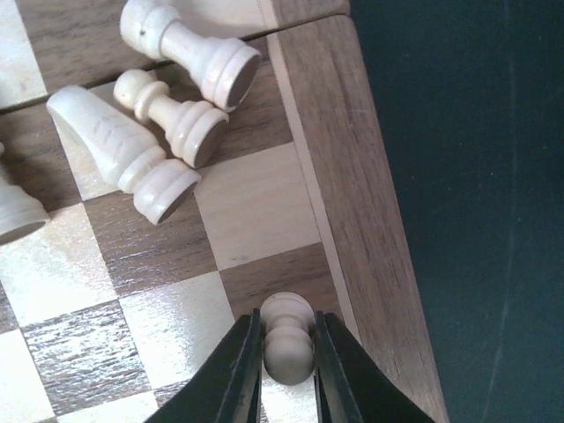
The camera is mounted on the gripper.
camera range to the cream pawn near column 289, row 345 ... 82 mm
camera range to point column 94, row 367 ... 102 mm
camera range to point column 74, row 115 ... 77 mm
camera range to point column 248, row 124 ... 94 mm
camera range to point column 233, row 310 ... 100 mm
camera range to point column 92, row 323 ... 100 mm
